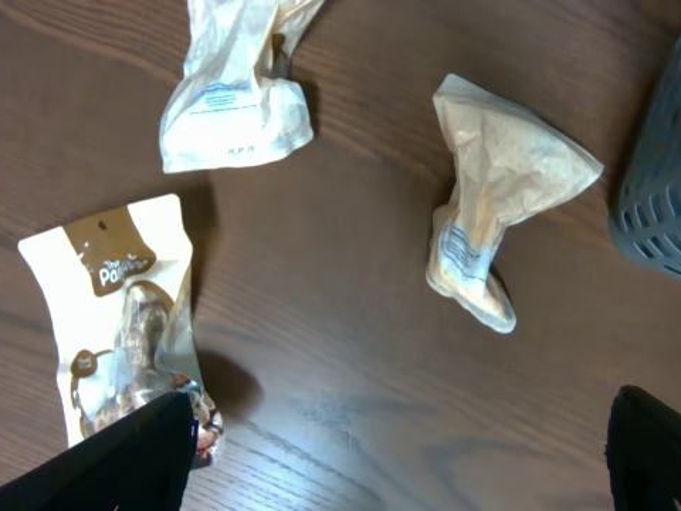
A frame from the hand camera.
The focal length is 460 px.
Guess how far the spot at (676, 212) is from the lens.
A: 0.19m
B: 0.28m

B

Guess how far the white-and-brown snack bag located at (129, 334) is from the lens.
A: 0.71m
B: 0.36m
C: 0.09m
D: 0.18m

B

Guess how far the cream packet located at (234, 85) is from the lens.
A: 0.36m
B: 0.18m
C: 0.09m

A

Guess how far the spot at (273, 415) is from the lens.
A: 0.38m
B: 0.20m
C: 1.49m
D: 0.76m

A

Guess how far the spot at (288, 477) is from the lens.
A: 0.38m
B: 0.96m
C: 0.24m
D: 0.60m

A

Guess how far the spot at (114, 435) is from the lens.
A: 0.16m
B: 0.07m

B

how far the cream packet located at (234, 85) from the spot at (114, 435)
A: 0.08m
B: 0.16m
C: 0.69m
D: 0.33m

D

